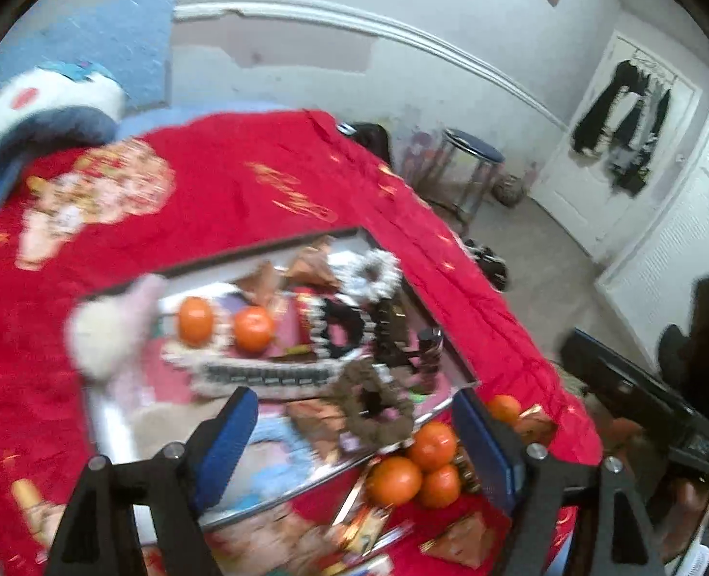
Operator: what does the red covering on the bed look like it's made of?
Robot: It looks like fabric, with some gold-colored decoration on it.
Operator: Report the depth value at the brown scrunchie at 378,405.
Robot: The distance from the camera to the brown scrunchie at 378,405 is 0.222 meters.
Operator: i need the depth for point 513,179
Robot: Judging by eye, point 513,179 is 1.823 meters from the camera.
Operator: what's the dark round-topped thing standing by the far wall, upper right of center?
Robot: a stool
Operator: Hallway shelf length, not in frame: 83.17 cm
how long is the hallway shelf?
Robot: The hallway shelf is 83.17 cm long.
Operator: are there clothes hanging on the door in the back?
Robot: yes, on the white door
